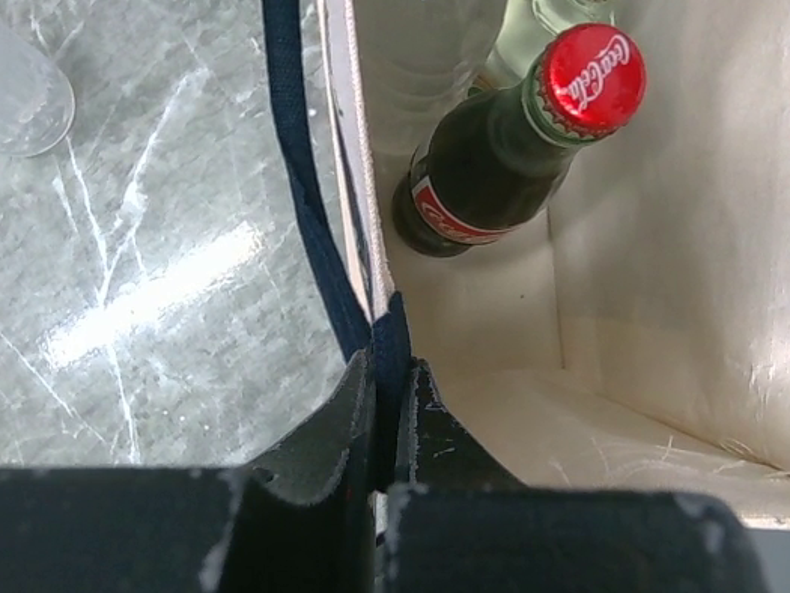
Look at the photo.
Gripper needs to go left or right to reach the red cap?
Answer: right
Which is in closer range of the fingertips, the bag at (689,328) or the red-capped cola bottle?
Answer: red-capped cola bottle
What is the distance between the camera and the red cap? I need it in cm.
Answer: 14.2
